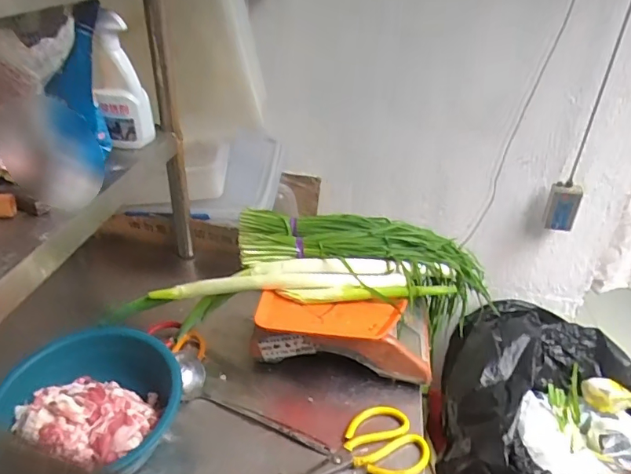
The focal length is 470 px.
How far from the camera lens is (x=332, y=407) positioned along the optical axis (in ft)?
2.386

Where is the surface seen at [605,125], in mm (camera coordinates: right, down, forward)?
(701, -269, 1138)

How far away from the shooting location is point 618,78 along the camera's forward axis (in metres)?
1.087

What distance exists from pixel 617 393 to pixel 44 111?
125.1 centimetres

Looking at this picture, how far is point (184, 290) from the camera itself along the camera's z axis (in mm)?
724

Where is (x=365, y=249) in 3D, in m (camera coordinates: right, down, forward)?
(0.084, 0.022, 0.795)

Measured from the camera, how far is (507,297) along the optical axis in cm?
136.2

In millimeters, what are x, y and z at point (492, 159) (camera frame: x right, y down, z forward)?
(439, -192, 1166)

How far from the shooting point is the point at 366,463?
24.90 inches

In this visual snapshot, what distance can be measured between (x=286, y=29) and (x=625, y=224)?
1.034 meters

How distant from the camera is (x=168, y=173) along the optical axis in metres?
0.895

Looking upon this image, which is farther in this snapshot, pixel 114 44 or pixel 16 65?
pixel 114 44

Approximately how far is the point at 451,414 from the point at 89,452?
0.818 metres

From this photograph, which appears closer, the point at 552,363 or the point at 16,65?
the point at 16,65

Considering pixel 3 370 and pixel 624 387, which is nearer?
pixel 3 370

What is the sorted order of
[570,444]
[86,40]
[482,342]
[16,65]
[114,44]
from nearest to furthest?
[16,65]
[86,40]
[114,44]
[570,444]
[482,342]

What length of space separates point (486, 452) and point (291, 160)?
77.7 centimetres

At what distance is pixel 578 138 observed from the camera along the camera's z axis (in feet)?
3.736

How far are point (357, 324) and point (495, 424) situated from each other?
0.473m

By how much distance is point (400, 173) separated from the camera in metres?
1.183

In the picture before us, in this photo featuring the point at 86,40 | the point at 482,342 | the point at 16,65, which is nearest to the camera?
the point at 16,65

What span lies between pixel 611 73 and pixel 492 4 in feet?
1.482

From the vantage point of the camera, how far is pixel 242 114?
1.051 m
